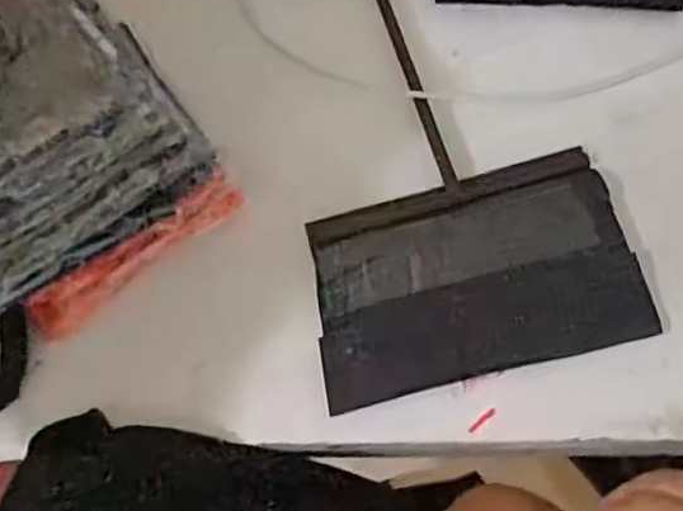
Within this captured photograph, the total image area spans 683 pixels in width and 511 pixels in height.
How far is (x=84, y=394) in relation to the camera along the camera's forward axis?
0.51m

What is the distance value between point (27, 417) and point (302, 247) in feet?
0.63

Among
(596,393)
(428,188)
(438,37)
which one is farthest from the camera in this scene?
(438,37)

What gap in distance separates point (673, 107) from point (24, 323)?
1.450ft

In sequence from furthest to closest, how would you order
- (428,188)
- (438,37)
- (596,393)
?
(438,37) > (428,188) > (596,393)

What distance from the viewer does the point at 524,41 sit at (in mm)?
561

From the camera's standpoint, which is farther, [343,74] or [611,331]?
[343,74]

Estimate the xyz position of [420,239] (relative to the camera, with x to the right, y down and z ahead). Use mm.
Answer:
(51, -11, 497)

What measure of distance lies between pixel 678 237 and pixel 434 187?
0.16 meters

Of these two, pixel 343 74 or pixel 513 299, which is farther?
pixel 343 74

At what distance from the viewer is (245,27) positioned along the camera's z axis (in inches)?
23.14

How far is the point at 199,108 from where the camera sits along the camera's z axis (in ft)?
1.81

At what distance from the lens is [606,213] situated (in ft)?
1.57

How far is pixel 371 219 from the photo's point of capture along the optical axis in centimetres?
51.2

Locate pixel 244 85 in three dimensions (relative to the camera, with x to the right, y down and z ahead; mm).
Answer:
(-67, -120, 562)

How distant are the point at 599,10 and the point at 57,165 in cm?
38.9

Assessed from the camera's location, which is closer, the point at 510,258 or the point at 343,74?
the point at 510,258

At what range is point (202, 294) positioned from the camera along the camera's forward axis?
20.46 inches

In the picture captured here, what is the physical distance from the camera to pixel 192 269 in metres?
0.52

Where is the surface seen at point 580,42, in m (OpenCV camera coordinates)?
(0.174, -0.155, 0.549)

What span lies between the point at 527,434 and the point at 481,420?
2.7 cm

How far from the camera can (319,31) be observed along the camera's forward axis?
0.58 metres

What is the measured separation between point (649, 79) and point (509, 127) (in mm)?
105
